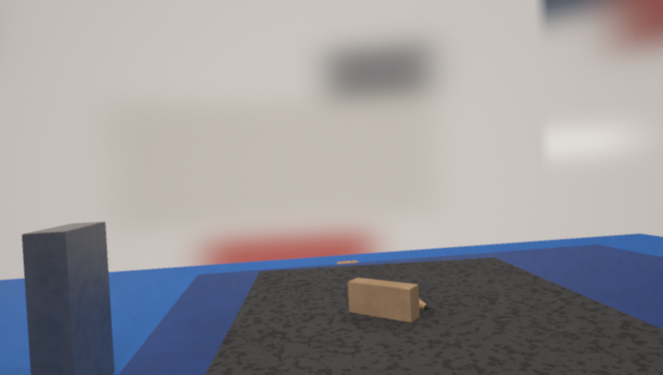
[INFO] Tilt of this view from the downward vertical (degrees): 89
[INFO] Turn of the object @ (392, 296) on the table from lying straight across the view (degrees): 35
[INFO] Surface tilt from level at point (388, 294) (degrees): 90
